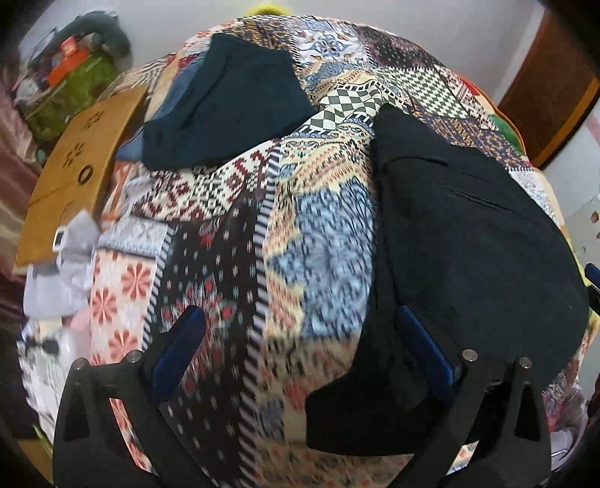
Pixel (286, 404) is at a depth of 96 mm.
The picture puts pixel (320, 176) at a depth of 175 mm.
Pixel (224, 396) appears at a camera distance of 108 mm.
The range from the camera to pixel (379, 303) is 116 mm.
